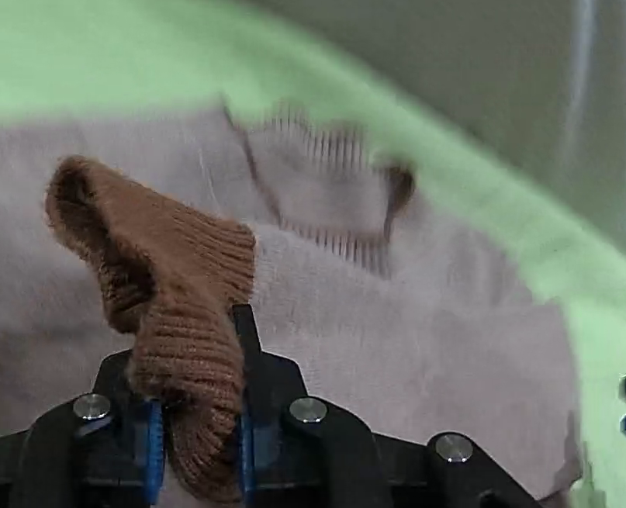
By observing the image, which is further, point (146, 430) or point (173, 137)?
point (173, 137)

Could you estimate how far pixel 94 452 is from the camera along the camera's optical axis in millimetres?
72

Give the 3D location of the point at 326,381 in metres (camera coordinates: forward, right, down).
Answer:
(0.241, 0.009, 0.065)

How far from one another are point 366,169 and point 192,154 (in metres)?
0.13

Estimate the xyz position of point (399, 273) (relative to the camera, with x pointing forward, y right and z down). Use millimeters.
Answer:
(311, 58, 13)

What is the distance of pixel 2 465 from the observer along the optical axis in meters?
0.06

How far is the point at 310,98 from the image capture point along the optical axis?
0.32m

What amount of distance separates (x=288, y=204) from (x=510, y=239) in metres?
0.24

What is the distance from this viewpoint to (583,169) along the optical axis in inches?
16.31

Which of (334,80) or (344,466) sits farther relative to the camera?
(334,80)

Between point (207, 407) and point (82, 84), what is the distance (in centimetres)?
20.6

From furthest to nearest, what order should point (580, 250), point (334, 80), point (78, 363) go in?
1. point (580, 250)
2. point (334, 80)
3. point (78, 363)

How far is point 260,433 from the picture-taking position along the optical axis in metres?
0.08

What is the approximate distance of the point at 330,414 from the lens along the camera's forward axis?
0.09 m

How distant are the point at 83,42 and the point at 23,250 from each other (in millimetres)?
130

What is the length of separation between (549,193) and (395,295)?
0.841 feet

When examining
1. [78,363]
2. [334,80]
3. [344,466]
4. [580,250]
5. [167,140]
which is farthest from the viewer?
[580,250]

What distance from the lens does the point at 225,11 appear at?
28.5cm

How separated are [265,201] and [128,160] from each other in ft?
0.27

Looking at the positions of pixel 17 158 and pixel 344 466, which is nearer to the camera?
pixel 344 466

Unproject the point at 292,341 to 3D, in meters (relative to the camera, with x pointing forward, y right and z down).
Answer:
(0.241, -0.010, 0.045)

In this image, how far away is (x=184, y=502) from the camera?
0.19 m

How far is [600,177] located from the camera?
0.42 metres
